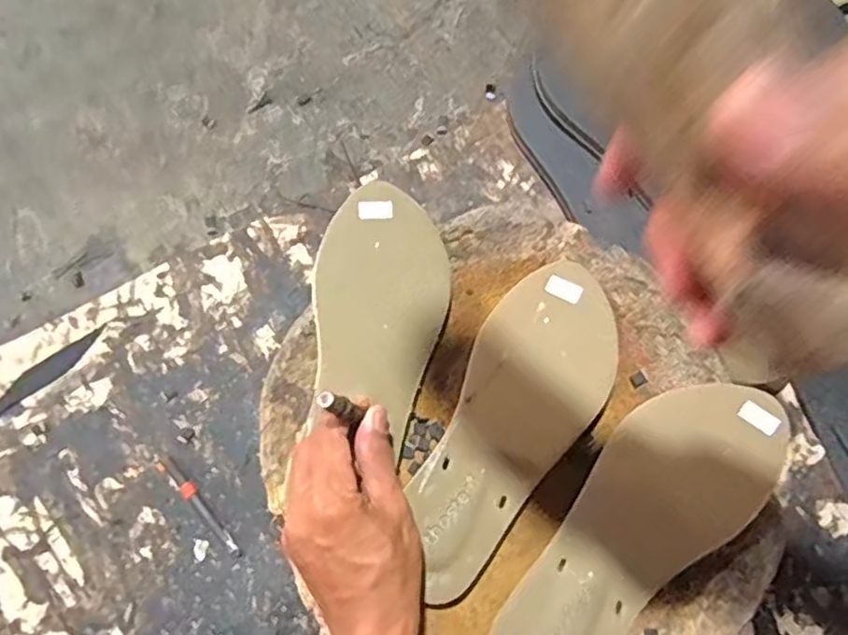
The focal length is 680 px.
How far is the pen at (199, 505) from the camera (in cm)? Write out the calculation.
Edges: (160, 455), (240, 555)
Actual size parallel to the image plane ≈ 10.1 cm
Apparent size = √((240 − 160)² + (555 − 455)²) = 128 px
Depth = focal length × actual size / apparent size = 680 × 10.1 / 128 = 53.7 cm
